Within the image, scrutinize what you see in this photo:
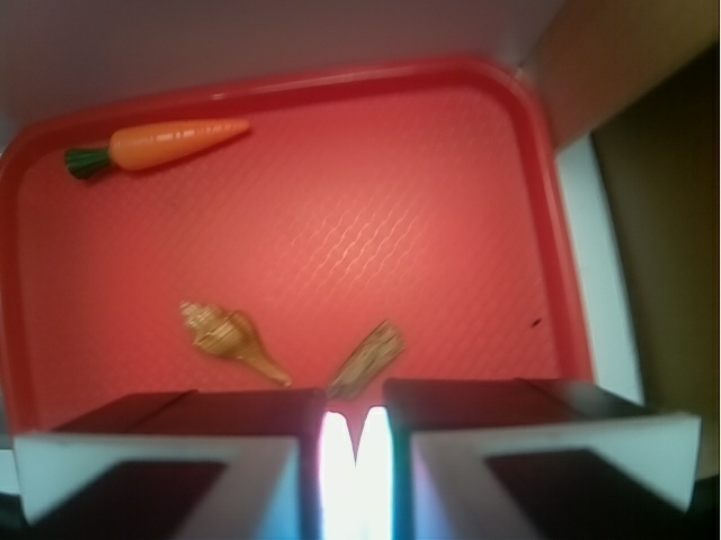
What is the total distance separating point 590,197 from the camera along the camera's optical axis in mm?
261

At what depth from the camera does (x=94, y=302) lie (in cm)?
25.2

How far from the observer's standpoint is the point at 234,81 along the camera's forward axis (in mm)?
249

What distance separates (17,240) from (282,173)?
201 millimetres

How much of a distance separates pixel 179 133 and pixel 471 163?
0.20 m

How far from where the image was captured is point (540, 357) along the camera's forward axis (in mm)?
250

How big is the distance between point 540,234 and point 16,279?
37.3 centimetres

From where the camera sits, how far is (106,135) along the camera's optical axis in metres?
0.25

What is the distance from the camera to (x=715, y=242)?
0.18m

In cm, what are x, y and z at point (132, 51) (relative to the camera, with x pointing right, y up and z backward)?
(-12.8, 13.6, -21.2)

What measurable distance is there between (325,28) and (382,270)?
0.517ft

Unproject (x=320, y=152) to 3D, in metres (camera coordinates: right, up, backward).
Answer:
(-0.015, 0.086, -0.258)

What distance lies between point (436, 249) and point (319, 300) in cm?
8.8

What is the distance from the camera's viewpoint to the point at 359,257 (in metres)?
0.25

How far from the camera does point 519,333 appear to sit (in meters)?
0.25

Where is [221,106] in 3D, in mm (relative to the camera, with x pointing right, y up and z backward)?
(-84, 117, -252)

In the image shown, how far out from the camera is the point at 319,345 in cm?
25.1

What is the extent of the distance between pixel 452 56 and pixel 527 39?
5.0 cm
